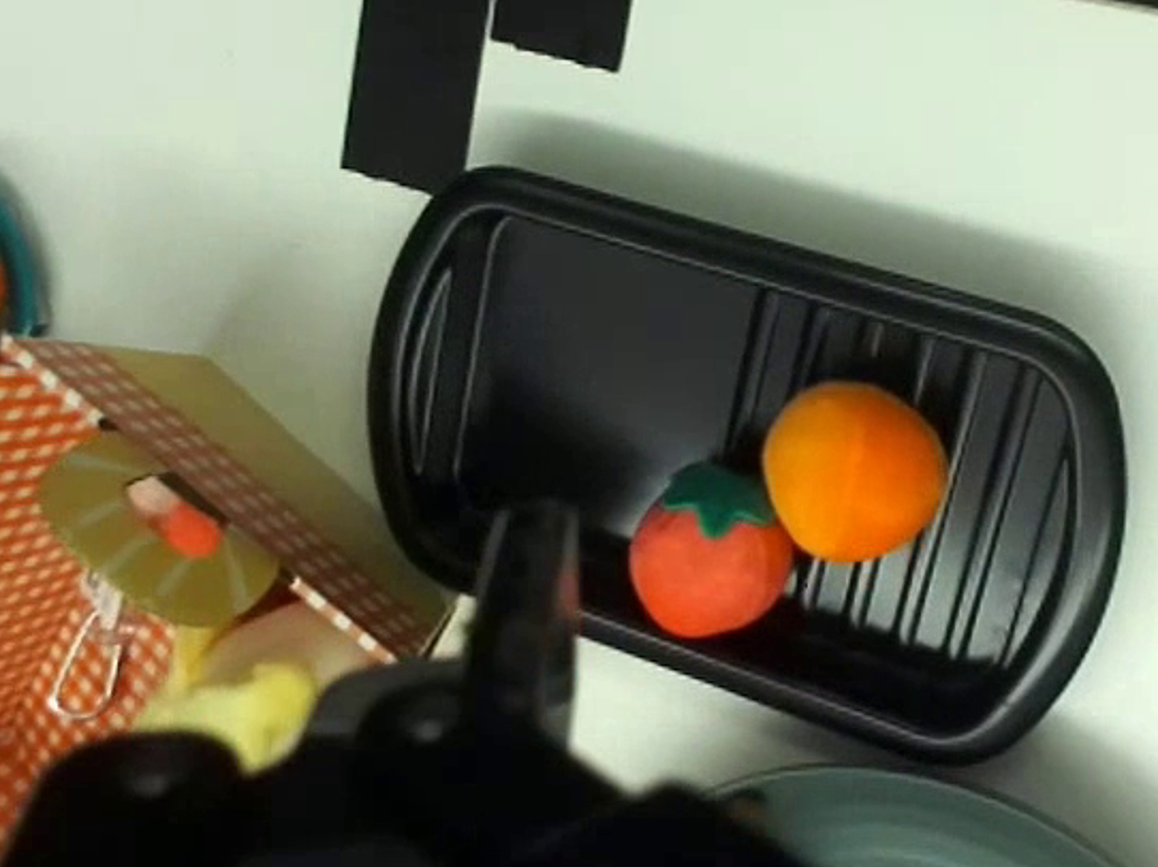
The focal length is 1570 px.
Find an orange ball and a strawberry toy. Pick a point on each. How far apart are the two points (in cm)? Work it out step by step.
Orange ball: at (857, 460), depth ≈ 47.2 cm
Strawberry toy: at (714, 552), depth ≈ 48.9 cm
Difference in the image plane ≈ 5.2 cm
Depth difference = 48.9 - 47.2 = 1.7 cm
Total distance = √(difference in the image plane² + depth difference²) = √(5.2² + 1.7²) = 5.5 cm
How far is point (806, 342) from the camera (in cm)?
51.1
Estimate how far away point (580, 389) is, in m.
0.548
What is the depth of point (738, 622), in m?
0.503
